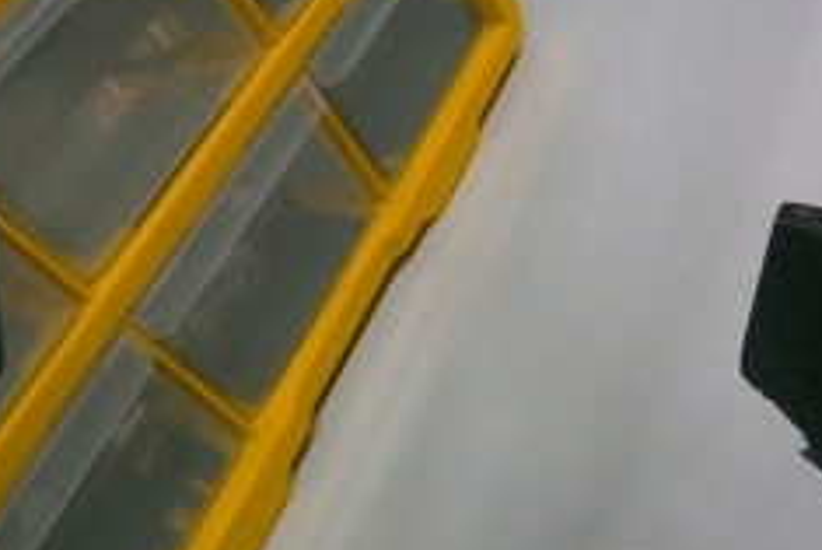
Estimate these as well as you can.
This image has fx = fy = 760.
Prompt: Is the gripper opening of 49 mm wide enough to fit around the drawer near (246, 278)?
Response: no

Prompt: Without touching the camera, which way should the drawer near (246, 278) be moved sideways so that it's centred horizontally in the frame?
Response: right

